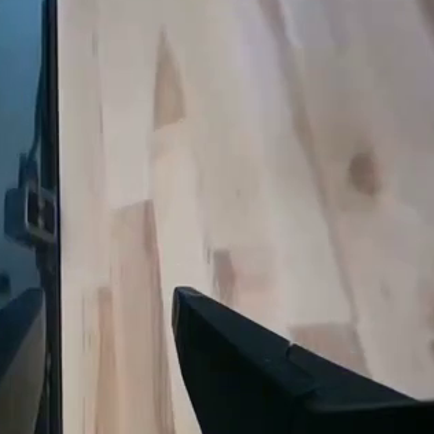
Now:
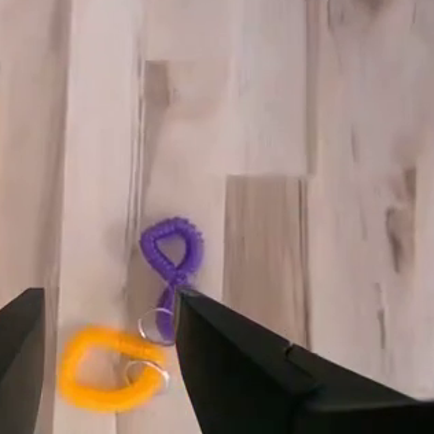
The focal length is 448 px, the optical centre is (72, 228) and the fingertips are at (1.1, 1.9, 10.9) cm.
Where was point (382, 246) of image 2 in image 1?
out of view
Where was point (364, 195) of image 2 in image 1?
[407, 334]
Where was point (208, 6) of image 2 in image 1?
[250, 210]
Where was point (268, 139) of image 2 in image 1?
[315, 298]
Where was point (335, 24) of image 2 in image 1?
[345, 208]
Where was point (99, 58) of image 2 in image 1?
[180, 255]
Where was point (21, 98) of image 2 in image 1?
[129, 289]
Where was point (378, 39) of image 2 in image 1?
[380, 213]
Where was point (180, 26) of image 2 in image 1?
[233, 226]
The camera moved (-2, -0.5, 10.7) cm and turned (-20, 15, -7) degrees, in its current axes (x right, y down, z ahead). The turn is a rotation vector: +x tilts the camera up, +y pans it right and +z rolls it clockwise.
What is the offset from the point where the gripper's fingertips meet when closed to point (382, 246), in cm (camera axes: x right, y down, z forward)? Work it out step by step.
Match in image 1: out of view, so can't triangulate
Depth ≈ 21.6 cm
Right of the camera ≈ 15.1 cm
Down from the camera ≈ 0.9 cm
Offset = (right, down, depth) − fingertips = (15.1, 0.9, 21.6) − (1.1, 1.9, 10.9) = (14.0, -1.0, 10.7) cm
If I closed now, would that point be between the fingertips? no
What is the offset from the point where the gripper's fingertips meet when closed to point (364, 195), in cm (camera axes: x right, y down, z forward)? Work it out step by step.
Match in image 1: (407, 334)
Lens distortion: small
Without the rotation = (407, 334) rotated by (20, -15, 7) degrees = (240, 199)
Disparity in x = 240 − 364 = -124 px
Pixels from centre = 240 − 72 = 168 px
Depth = (focal length × move right − pixels from centre × move ahead) ÷ disparity = (448 × (-2) − 168 × 10.7) ÷ (-124) = (-896 − 1797.6) ÷ (-124) = -2693.6 ÷ (-124) = 21.7 cm
Right of the camera ≈ 14.3 cm
Down from the camera ≈ -1.6 cm
Offset = (right, down, depth) − fingertips = (14.3, -1.6, 21.7) − (1.1, 1.9, 10.9) = (13.2, -3.5, 10.8) cm
If I closed now, would that point be between the fingertips? no
